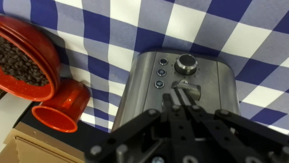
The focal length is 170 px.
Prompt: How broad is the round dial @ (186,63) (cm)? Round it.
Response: About 3 centimetres.

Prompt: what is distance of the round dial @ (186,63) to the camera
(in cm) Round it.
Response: Close to 21 centimetres.

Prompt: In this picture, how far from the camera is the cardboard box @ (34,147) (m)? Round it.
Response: The depth is 0.76 metres.

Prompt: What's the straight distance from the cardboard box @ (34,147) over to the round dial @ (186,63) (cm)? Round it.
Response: Close to 86 centimetres.

